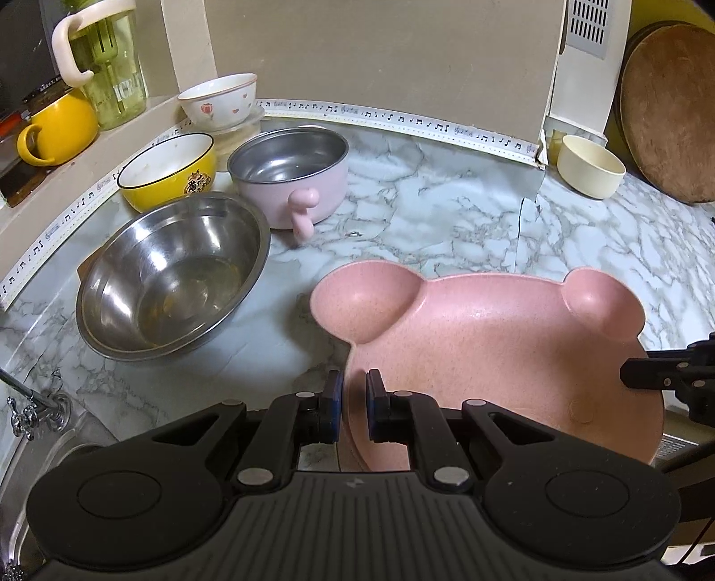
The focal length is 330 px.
Given the cream bowl at 590,166 and point 273,443, return the one farther from the camera.
cream bowl at 590,166
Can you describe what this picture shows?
A black gripper is in front of a pink tray with two rounded corner sections on a kitchen counter, with several bowls, a pink pot and a sink nearby.
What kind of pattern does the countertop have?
It has a grey-and-white marbled pattern with dark veins.
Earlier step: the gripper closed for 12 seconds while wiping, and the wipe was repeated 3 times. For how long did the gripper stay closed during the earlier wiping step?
It stayed closed for 12 seconds.
I wonder if the white flowered bowl at 219,101 is further away from the camera than the handle at 303,199. Reply YES or NO.
YES
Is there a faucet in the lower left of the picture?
Yes, a metal faucet is there beside the sink.
I want the depth gap: how far behind the pink bear-shaped plate at 492,349 is the steel bowl at 174,273 in millimetres? No need to be exact. Digits only.
114
